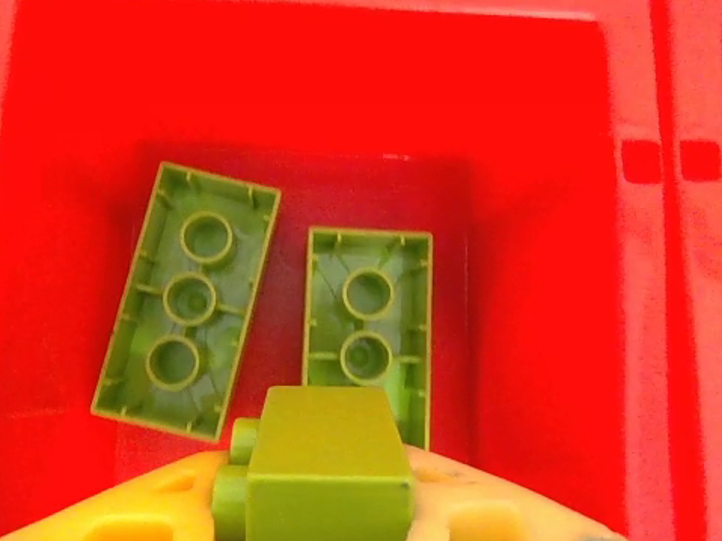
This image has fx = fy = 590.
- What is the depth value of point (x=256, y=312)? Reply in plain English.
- The distance from the camera to point (x=256, y=312) is 16.5 centimeters.
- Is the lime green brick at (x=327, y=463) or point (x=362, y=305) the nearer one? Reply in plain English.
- Looking at the lime green brick at (x=327, y=463) and point (x=362, y=305), the camera sits closer to the lime green brick at (x=327, y=463).
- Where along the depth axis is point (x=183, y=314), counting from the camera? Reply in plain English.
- Seen from the camera, point (x=183, y=314) lies at a depth of 14.3 centimeters.
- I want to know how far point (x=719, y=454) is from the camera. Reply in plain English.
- In camera coordinates, point (x=719, y=454) has a depth of 9.6 centimeters.
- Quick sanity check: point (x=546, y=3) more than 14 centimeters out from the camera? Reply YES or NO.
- NO.
